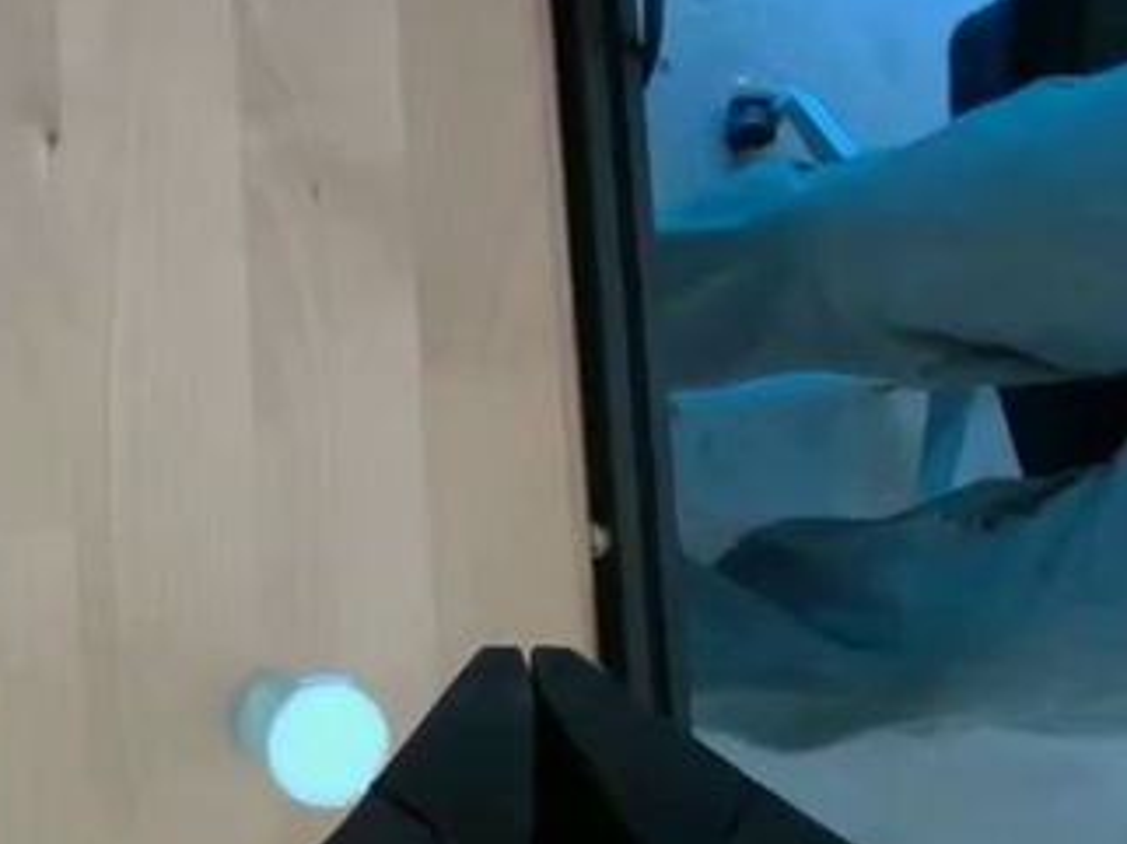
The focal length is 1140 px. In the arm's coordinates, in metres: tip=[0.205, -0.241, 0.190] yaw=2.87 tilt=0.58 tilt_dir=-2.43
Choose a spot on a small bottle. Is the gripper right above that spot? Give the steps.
Small bottle: pixel (306, 716)
Going straight down, the gripper lands at: (193, 677)
Offset right in the image ≈ 0.015 m
Offset up in the image ≈ -0.007 m
Image right, in the arm's axes = (cos(yaw), sin(yaw)) = (cos(2.87), sin(2.87)) = (-0.963, 0.268)
Image up, in the arm's axes = (-sin(yaw), cos(yaw)) = (-0.268, -0.963)
Move = offset right × image right + offset up × image up = 0.015 × (-0.963, 0.268) + (-0.007) × (-0.268, -0.963) = (-0.013, 0.011) m
Goal = tip + move = (0.205, -0.241) + (-0.013, 0.011) = (0.192, -0.230) m
Length of the move = √((-0.013)² + 0.011²) = 0.017 m
Lined up (within 0.02 m)? 0.017 < 0.02, so yes
